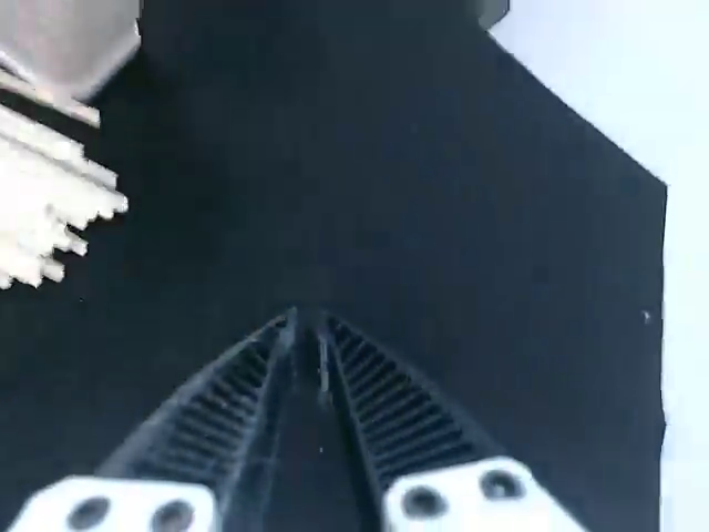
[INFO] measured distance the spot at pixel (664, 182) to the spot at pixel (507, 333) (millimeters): 343
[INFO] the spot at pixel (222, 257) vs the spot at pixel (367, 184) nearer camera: spot at pixel (222, 257)
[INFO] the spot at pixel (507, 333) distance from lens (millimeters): 400
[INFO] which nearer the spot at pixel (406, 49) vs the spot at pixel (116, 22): spot at pixel (116, 22)
